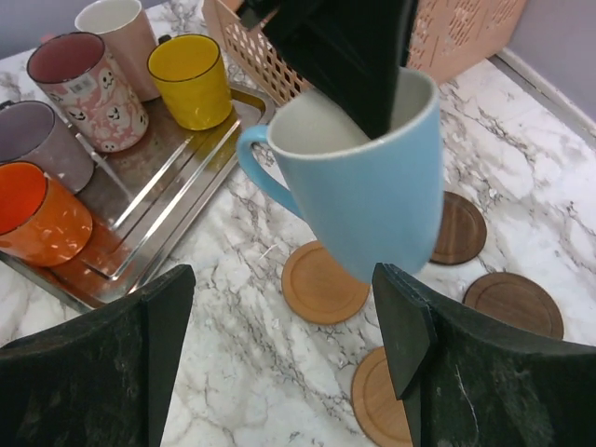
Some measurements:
* **width of the yellow cup at (191, 79) (cm):** 8.4
* **spatial distance the white cup at (119, 33) to the pink patterned cup at (79, 93) (cm):** 9.3
* **gripper opening for the pink patterned cup at (79, 93) (cm):** 7.8
* **d(the yellow cup at (191, 79), the orange cup at (37, 219)) (cm):** 21.5
